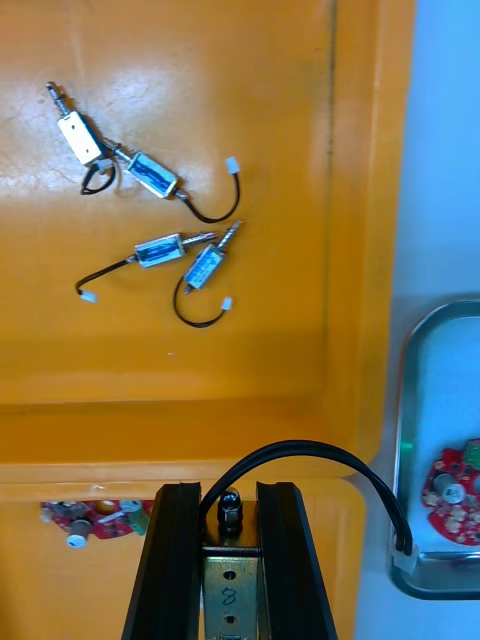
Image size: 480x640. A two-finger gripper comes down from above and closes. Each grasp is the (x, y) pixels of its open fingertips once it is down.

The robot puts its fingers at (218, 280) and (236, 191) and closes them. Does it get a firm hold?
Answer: No

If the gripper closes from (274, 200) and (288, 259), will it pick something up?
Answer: No

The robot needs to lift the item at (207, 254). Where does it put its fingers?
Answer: [[196, 238], [230, 270]]

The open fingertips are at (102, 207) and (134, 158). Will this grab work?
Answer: No

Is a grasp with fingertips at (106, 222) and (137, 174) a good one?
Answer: No

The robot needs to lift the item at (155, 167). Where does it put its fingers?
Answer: [[131, 195], [160, 143]]

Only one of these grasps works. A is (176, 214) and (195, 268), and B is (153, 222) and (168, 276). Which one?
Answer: B

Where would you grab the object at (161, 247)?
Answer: [[153, 221], [171, 275]]

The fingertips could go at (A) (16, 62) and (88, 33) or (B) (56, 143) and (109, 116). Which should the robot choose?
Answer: B

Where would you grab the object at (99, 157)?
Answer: [[55, 140], [103, 110]]

